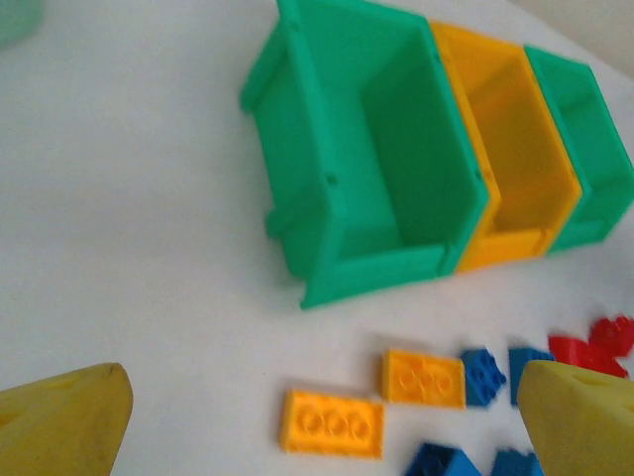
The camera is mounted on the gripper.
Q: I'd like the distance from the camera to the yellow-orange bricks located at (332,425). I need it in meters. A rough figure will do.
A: 0.22 meters.
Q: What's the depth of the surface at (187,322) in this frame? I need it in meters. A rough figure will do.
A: 0.21 meters.
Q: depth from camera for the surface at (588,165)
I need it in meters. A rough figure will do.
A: 0.41 meters.
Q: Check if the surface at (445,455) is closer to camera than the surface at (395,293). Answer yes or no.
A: Yes.
